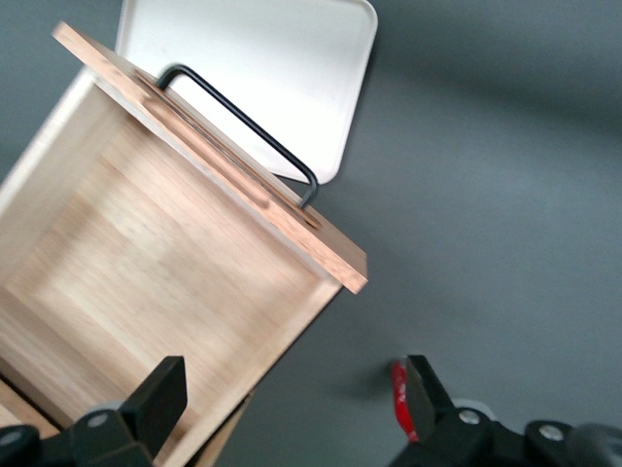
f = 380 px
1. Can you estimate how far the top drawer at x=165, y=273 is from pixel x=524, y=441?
37.2 centimetres
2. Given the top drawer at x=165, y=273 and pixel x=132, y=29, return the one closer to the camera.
the top drawer at x=165, y=273
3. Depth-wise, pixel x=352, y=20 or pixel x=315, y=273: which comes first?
pixel x=315, y=273
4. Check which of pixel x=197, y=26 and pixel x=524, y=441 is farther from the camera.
pixel x=197, y=26
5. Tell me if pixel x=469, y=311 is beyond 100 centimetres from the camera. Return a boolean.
false
